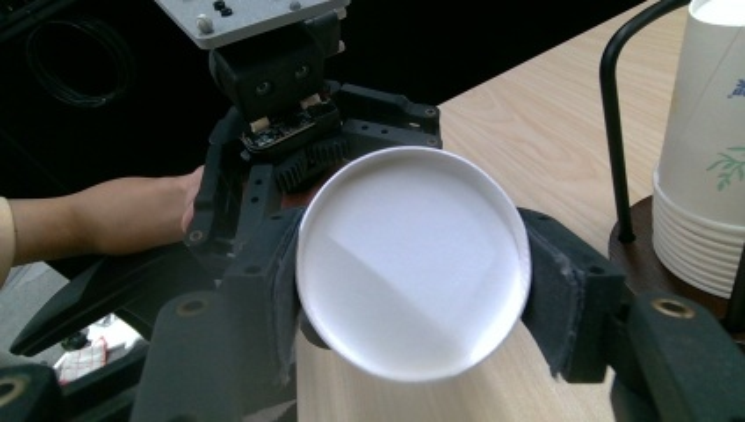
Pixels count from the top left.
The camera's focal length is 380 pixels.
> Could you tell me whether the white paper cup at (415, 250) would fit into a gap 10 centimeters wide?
Yes
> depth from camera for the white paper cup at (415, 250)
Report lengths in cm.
8.4 centimeters
